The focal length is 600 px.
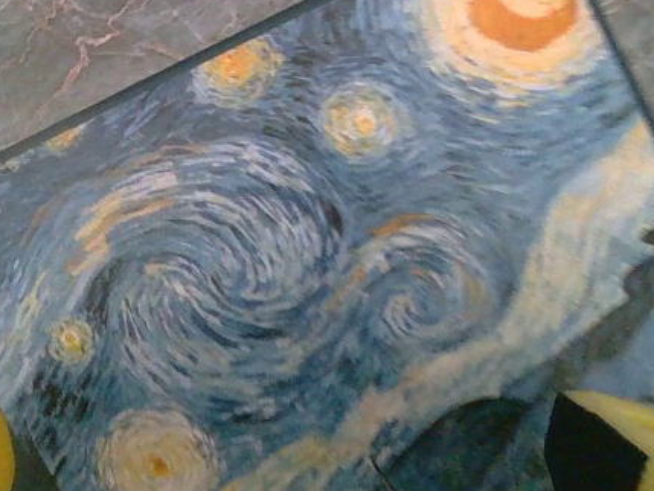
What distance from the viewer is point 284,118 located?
11.1 centimetres

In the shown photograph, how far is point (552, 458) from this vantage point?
0.327ft

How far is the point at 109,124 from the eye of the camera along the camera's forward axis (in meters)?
0.11

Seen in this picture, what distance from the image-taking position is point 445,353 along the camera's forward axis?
0.375 feet

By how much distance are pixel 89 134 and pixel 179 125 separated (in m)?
0.02

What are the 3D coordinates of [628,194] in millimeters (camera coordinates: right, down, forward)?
(55, -9, 114)

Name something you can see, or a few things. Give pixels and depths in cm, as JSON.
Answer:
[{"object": "blue-and-yellow starry-night painting", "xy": [278, 234], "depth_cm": 11.2}]

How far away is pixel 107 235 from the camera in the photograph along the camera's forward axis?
111 millimetres

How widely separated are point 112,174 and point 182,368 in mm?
39

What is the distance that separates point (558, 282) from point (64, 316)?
3.64 inches

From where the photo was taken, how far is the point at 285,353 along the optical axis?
11.3cm

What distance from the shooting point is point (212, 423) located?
11.4cm

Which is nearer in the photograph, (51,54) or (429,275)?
(429,275)

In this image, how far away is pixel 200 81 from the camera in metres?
0.11

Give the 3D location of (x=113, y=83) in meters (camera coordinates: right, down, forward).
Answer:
(-0.068, -0.052, 0.182)

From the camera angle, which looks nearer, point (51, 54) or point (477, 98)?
point (477, 98)

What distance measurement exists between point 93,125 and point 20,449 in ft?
0.21
